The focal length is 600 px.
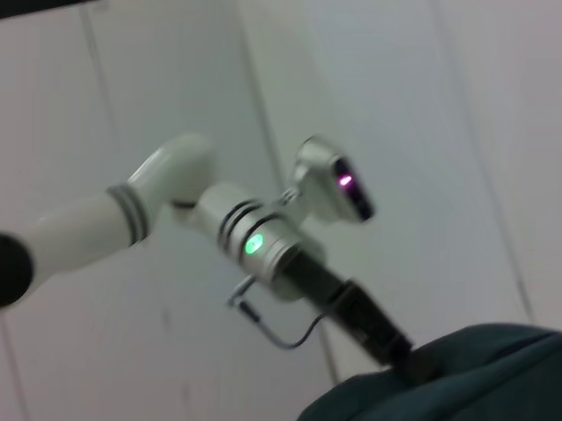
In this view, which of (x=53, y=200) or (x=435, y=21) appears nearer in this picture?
(x=435, y=21)

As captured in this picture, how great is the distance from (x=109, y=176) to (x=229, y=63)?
0.40 m

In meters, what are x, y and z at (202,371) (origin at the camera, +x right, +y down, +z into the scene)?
(-0.190, 0.389, 1.465)

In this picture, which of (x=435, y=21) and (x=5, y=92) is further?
(x=5, y=92)

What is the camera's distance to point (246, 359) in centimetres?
146.2

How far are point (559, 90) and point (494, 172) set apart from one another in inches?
5.47

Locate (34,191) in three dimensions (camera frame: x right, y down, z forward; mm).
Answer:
(-583, -46, 1436)

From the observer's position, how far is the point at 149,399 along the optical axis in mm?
1459

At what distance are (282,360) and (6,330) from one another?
65.0 cm

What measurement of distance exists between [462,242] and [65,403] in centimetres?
105.2

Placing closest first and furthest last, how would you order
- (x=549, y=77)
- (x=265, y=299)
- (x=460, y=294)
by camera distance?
(x=549, y=77), (x=460, y=294), (x=265, y=299)

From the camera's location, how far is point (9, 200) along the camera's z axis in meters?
1.43

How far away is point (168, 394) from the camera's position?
146.2 cm

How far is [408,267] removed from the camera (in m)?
0.96

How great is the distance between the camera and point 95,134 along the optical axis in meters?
1.45

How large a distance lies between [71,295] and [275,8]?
2.664 feet

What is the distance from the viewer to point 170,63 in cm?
146.1

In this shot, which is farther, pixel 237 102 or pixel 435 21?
pixel 237 102

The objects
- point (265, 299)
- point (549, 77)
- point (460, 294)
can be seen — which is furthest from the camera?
point (265, 299)

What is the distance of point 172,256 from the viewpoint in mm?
1456

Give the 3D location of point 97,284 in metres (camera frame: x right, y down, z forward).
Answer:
(-0.437, 0.177, 1.443)

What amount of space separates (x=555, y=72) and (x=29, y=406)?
4.343 ft

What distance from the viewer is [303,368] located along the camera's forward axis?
1.45m
